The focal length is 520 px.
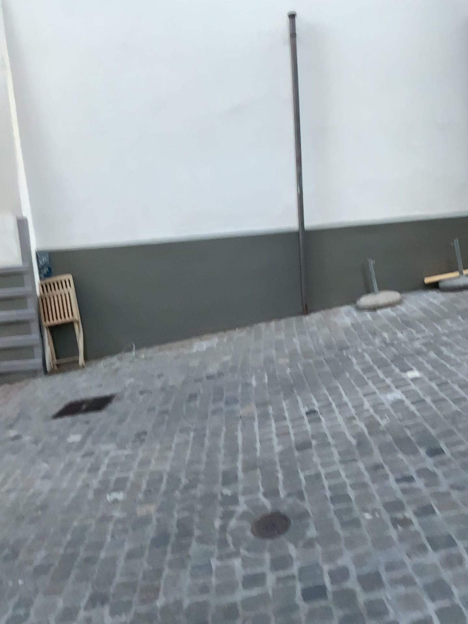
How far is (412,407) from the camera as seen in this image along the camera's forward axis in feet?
10.1

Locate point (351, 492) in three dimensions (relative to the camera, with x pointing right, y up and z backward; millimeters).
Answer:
(552, -875, -2426)

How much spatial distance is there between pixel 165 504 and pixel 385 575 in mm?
1202

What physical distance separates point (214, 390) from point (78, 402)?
4.54 ft

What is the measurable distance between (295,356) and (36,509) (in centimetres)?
247

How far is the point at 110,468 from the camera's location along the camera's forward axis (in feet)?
10.7

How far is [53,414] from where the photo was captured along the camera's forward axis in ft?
14.9

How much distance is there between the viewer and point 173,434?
355 cm

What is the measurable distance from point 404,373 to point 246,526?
1.78 metres

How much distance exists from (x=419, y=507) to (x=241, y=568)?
798mm

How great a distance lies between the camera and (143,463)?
3209 mm

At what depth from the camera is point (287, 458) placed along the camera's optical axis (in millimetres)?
2865

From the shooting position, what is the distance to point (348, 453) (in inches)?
109

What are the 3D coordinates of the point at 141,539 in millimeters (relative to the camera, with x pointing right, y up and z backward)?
(-431, -1100, -2443)

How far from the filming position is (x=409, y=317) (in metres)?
4.91

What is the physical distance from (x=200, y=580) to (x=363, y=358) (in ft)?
8.06

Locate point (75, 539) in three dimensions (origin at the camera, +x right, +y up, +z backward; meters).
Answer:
(-0.78, -1.15, -2.57)

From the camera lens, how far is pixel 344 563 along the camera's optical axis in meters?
2.01
